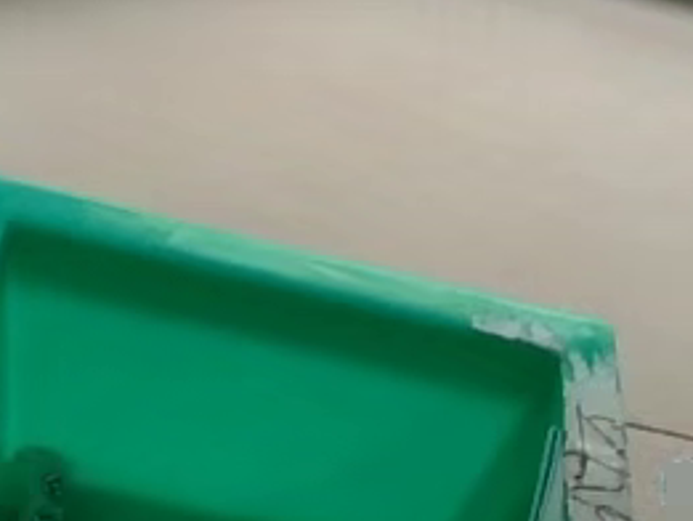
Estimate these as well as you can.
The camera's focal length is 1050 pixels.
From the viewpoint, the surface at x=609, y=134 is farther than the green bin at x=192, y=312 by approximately 0.185 metres.
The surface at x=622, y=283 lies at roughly 0.308 metres from the camera.
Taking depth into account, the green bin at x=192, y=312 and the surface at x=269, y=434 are 0.031 metres apart.
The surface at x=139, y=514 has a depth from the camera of 0.207 metres.
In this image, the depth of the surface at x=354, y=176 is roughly 0.314 metres.
